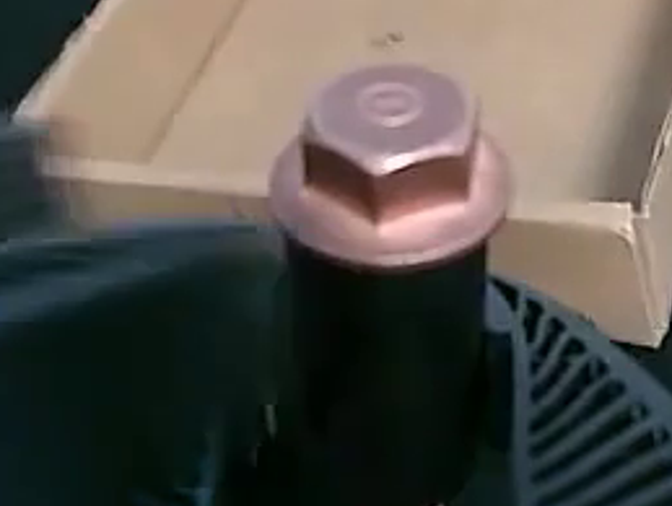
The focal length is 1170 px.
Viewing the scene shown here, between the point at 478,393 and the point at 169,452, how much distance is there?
0.121ft

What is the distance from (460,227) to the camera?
10.9cm

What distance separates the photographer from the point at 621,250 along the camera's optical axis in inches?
9.28

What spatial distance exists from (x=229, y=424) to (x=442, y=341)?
2.2 centimetres

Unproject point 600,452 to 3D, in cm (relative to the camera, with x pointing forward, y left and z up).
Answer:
(10.1, -2.3, -1.7)

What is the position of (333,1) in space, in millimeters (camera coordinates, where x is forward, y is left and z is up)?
(371, 1, 81)

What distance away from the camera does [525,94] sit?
314 millimetres

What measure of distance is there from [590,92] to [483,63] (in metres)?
0.035

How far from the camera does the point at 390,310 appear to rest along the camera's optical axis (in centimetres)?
11.2

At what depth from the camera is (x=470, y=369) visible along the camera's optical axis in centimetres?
12.3

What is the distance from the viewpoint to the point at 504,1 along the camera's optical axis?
344 millimetres

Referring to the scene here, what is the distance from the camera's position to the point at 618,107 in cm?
30.0

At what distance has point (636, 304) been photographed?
24.7 cm

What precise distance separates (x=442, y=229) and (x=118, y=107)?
237 mm

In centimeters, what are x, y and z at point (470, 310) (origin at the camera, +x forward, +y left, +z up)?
(11.6, -1.3, -0.6)

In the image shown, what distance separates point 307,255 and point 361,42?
25.0 centimetres

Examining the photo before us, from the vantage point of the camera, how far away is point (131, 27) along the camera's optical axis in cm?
33.9
